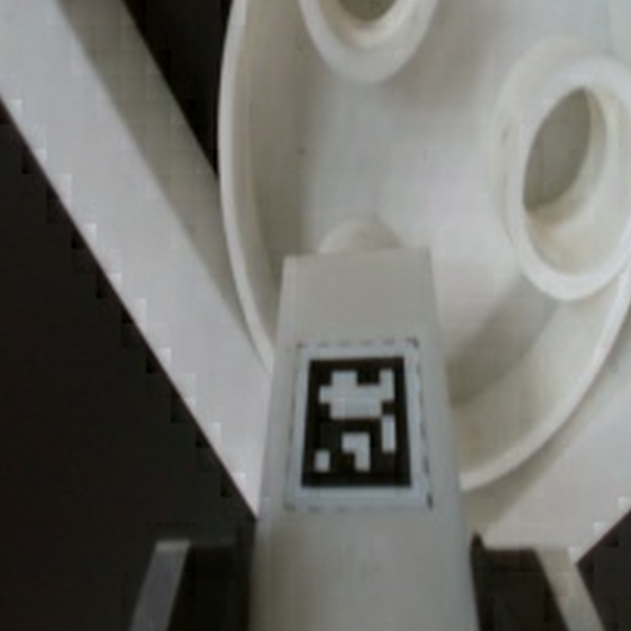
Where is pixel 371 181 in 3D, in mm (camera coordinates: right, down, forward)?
(16, -21, 140)

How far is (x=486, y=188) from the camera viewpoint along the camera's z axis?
5.40 inches

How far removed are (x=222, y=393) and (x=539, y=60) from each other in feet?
0.308

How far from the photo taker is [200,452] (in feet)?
0.564

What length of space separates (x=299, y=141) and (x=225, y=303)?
0.109 feet

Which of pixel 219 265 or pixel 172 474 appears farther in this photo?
pixel 172 474

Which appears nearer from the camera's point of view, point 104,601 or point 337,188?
point 337,188

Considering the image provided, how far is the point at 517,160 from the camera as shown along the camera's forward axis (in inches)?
4.47

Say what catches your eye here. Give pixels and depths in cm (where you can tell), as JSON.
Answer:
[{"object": "leg", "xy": [359, 442]}, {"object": "seat", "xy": [340, 169], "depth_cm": 13.9}]

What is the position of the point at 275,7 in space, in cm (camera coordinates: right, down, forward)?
(-1.0, -4.4, 12.6)

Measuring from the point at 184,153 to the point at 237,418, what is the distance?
44 millimetres

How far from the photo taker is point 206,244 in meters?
0.131

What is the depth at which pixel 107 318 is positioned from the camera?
6.39 inches

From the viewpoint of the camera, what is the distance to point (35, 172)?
0.502 feet

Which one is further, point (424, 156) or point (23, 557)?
point (23, 557)

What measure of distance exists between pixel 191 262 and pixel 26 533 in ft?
0.360

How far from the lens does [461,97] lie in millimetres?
132

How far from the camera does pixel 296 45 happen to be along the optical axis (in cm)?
13.1
